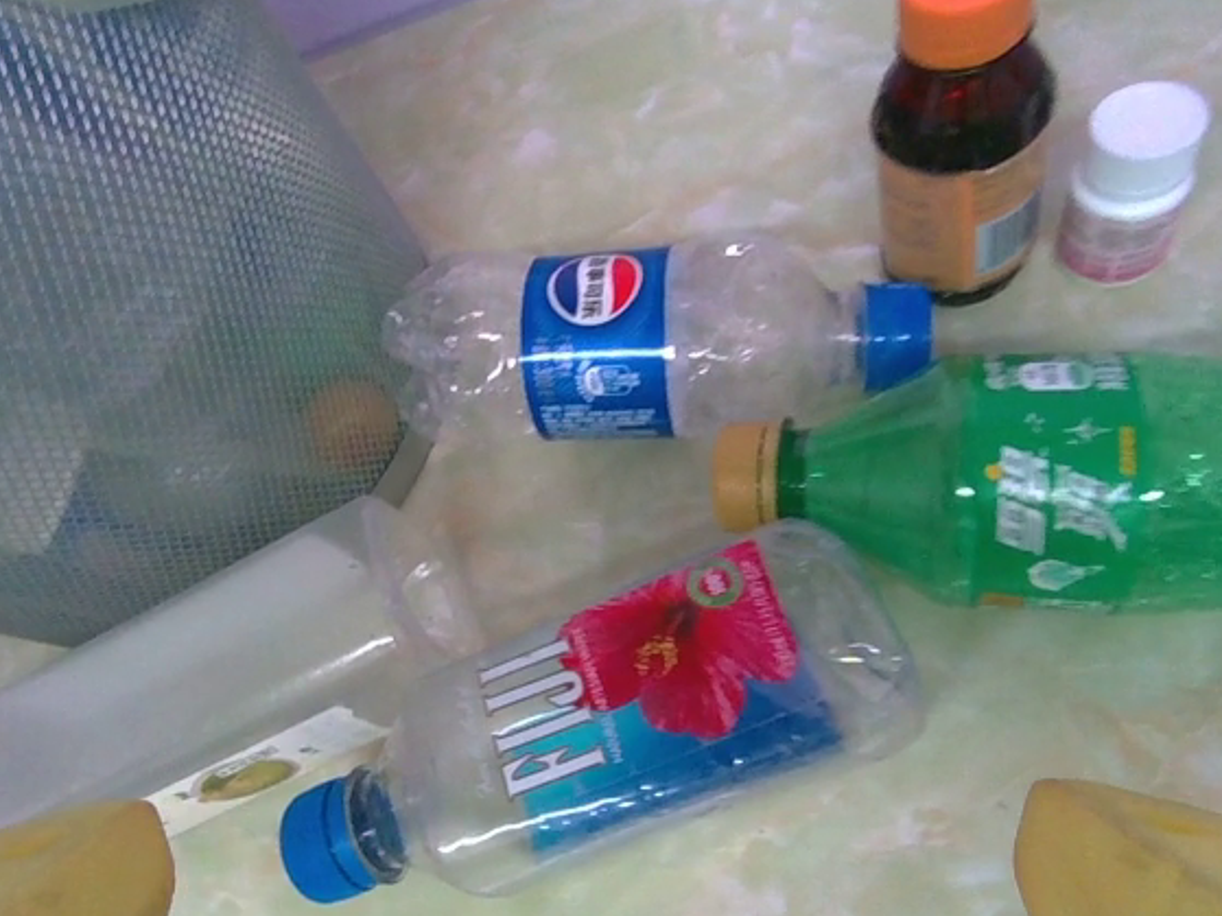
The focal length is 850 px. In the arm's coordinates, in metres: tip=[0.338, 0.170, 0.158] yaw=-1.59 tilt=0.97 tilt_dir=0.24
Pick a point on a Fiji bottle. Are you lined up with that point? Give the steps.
Fiji bottle: at (635, 733)
Going straight down, the gripper lands at: (790, 897)
Offset right in the image ≈ -0.023 m
Offset up in the image ≈ 0.033 m
Image right, in the arm's axes = (cos(yaw), sin(yaw)) = (cos(-1.59), sin(-1.59)) = (-0.019, -1.000)
Image up, in the arm's axes = (-sin(yaw), cos(yaw)) = (1.000, -0.019)
Move = offset right * image right + offset up * image up = -0.023 * (-0.019, -1.000) + 0.033 * (1.000, -0.019) = (0.033, 0.022) m
New position = tip + move = (0.338, 0.170) + (0.033, 0.022) = (0.371, 0.192) m
Distance to move = sqrt(0.033^2 + 0.022^2) = 0.040 m
Lined up (within 0.02 m)? 0.040 >= 0.02, so no
